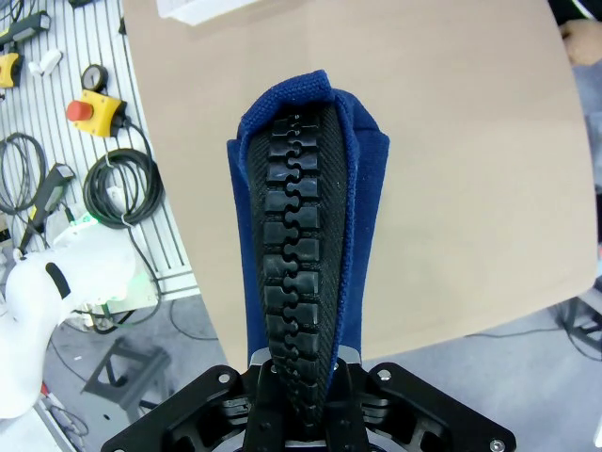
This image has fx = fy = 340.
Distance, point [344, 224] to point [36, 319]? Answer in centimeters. Approximately 46.2 centimeters.
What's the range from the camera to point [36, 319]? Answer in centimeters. Approximately 34.6 centimeters.
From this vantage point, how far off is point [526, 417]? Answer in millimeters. The camera is 1373 millimeters from point [526, 417].
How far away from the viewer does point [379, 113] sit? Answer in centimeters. Roughly 38.2 centimeters.
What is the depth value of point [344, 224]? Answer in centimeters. The camera is 8.5 centimeters from point [344, 224].
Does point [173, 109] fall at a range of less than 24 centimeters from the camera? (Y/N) N
